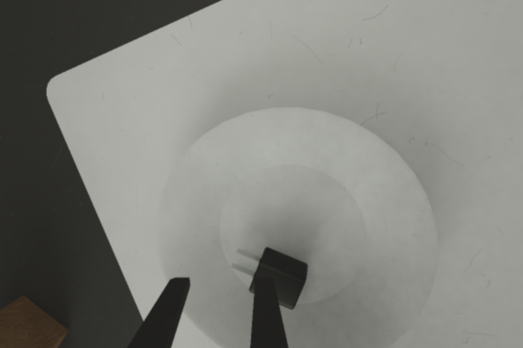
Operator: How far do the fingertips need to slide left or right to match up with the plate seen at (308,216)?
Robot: 45 mm to the right
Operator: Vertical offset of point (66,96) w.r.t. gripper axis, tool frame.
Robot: 38 mm up
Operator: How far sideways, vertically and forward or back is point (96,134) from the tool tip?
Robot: 121 mm to the left, 9 mm up, 149 mm forward
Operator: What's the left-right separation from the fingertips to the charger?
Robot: 23 mm to the right
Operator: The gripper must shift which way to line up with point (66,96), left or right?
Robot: Left
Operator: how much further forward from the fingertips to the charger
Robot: 83 mm
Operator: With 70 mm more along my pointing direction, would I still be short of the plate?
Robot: Yes
